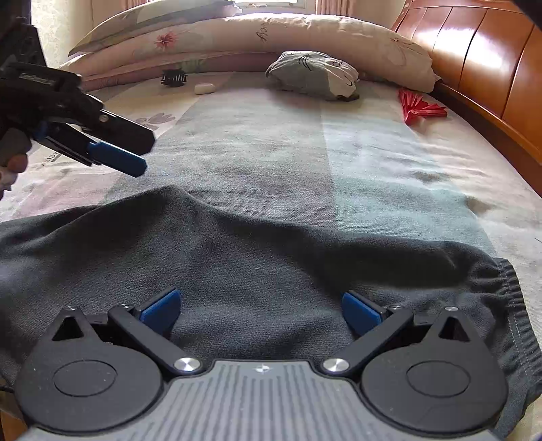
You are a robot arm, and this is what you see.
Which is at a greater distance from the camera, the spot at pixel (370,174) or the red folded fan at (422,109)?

the red folded fan at (422,109)

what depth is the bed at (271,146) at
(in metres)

approx. 0.299 metres

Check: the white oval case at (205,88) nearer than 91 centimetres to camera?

yes

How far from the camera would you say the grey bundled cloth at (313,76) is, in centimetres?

approx. 43.5 centimetres

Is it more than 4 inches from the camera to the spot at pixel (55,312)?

yes

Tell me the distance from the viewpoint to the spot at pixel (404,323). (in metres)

approx. 0.073 metres

